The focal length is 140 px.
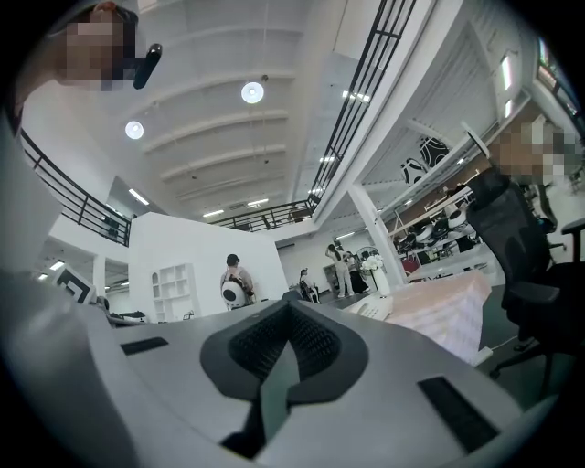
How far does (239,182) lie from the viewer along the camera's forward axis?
6542mm

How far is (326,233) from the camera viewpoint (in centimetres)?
614.8

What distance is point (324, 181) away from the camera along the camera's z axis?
4.136 meters

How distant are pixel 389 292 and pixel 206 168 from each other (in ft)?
22.739

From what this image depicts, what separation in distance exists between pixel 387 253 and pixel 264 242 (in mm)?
2459

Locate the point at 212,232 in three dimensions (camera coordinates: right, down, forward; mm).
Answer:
(-1803, -1, 2930)

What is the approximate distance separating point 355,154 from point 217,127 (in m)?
4.758

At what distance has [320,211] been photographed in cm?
430.3

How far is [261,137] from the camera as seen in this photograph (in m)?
4.922

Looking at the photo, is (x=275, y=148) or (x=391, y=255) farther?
(x=275, y=148)

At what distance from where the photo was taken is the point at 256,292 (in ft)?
8.233

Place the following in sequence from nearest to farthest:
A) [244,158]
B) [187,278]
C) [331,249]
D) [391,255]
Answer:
1. [391,255]
2. [187,278]
3. [331,249]
4. [244,158]

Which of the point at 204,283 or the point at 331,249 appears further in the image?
the point at 331,249

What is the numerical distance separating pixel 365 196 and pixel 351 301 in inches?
100.83

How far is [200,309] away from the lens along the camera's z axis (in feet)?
7.713

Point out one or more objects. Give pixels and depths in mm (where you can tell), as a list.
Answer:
- telephone [370, 310]: 515 mm
- draped table [439, 315]

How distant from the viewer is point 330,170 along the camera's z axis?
3.621 m

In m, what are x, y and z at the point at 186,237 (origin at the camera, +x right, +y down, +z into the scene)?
(-2.452, 0.107, 2.774)
